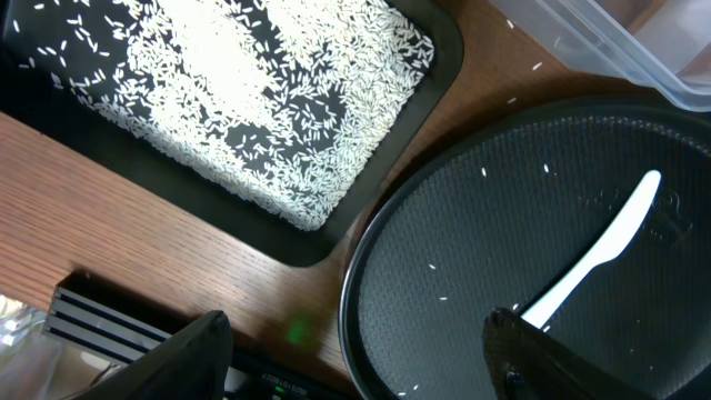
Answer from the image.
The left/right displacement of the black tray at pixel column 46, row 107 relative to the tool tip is 210 mm to the left.
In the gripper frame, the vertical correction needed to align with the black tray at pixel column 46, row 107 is 23 mm up.
